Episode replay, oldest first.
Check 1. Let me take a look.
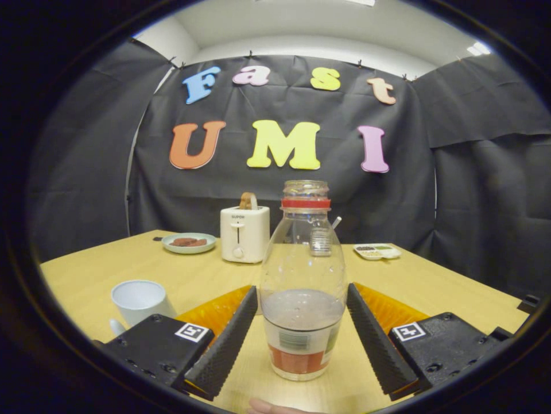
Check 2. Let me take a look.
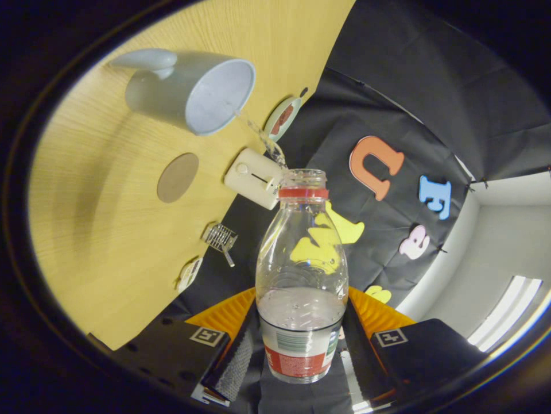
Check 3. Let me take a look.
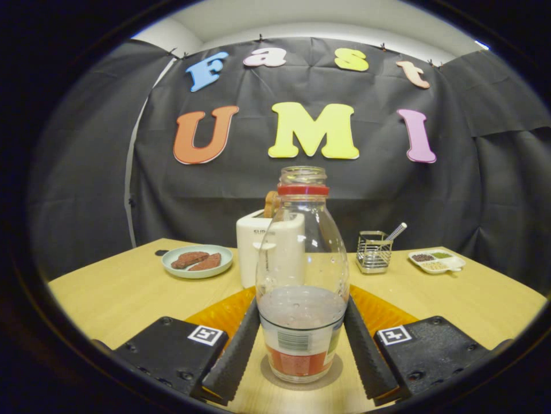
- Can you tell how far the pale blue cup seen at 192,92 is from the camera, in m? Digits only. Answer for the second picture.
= 0.084
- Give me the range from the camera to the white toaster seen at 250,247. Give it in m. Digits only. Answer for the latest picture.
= 0.304
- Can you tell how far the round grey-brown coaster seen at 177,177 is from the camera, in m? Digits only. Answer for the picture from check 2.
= 0.280
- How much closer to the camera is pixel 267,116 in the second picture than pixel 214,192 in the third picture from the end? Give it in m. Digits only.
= 0.392
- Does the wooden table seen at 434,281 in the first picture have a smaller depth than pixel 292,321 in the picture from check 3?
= no
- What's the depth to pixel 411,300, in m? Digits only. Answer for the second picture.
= 1.071
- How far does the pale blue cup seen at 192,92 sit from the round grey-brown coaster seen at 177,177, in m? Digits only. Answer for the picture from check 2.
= 0.226
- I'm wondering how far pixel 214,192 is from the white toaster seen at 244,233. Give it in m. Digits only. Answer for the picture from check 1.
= 0.453
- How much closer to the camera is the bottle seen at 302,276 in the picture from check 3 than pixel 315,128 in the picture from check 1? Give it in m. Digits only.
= 0.751
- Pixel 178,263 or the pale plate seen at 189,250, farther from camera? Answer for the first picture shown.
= pale plate seen at 189,250
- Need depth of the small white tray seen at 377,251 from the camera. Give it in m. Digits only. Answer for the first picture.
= 0.515
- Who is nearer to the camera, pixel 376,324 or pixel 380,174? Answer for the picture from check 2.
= pixel 376,324
